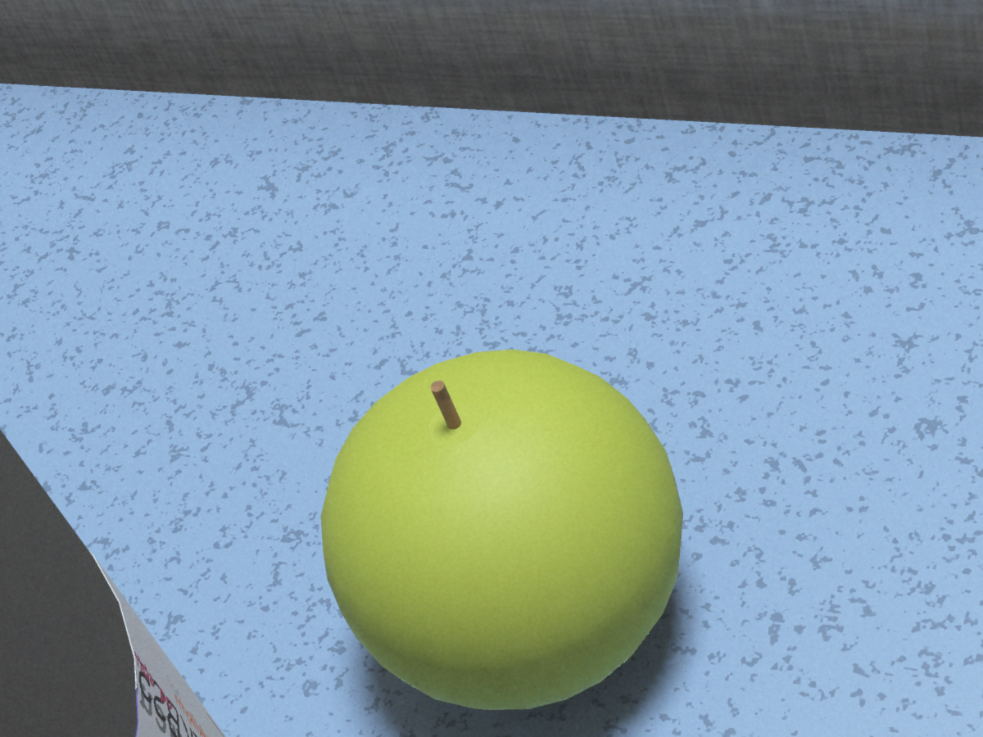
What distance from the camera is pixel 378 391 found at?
42.0 centimetres

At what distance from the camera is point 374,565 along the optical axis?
0.321 meters

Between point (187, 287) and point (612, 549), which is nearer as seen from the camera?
point (612, 549)

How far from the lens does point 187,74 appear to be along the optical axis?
570 millimetres

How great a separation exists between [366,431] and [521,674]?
0.167 feet

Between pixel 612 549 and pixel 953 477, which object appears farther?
pixel 953 477

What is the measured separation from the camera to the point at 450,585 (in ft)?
1.029

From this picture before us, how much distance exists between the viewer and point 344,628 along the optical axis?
37.8 cm

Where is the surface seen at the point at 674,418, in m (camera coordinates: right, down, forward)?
(0.038, 0.010, 0.391)

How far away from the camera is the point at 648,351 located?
40.5 cm

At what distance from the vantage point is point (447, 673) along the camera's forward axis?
32.3 cm

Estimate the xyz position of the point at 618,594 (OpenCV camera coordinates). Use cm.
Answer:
(2.2, 3.9, 32.0)

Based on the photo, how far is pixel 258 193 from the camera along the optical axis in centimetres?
47.9

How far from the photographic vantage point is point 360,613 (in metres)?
0.327

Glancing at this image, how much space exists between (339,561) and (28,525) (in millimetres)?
164

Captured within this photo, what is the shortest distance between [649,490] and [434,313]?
11.9 centimetres

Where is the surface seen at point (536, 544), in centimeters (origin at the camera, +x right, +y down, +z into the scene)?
(0.7, 2.9, 31.2)

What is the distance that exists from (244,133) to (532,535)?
21.8cm

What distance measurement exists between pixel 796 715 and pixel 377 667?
0.276ft

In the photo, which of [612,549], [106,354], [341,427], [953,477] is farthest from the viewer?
[106,354]

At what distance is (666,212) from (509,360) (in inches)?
4.31

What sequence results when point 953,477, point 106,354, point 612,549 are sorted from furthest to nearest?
1. point 106,354
2. point 953,477
3. point 612,549

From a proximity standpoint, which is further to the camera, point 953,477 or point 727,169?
point 727,169
